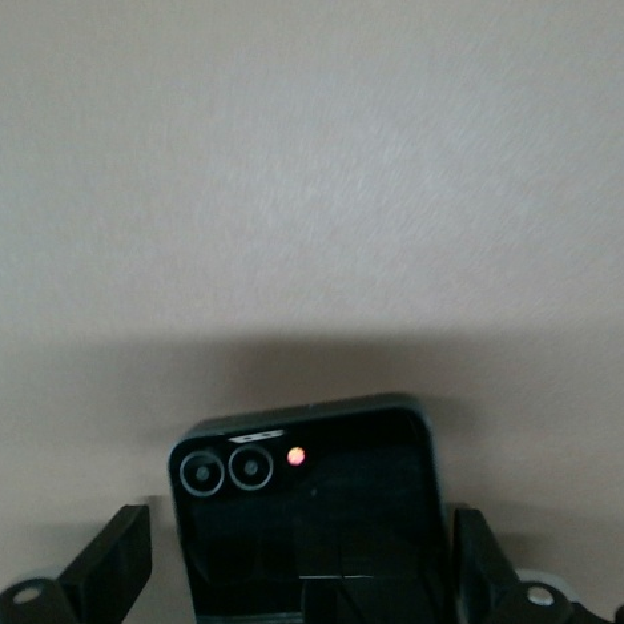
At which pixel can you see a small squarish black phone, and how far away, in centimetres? x=305, y=519, 13.3 centimeters
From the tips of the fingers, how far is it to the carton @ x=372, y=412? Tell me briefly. I can't see the carton here.
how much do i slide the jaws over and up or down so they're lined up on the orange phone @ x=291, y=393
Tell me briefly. I can't find the orange phone in this picture.
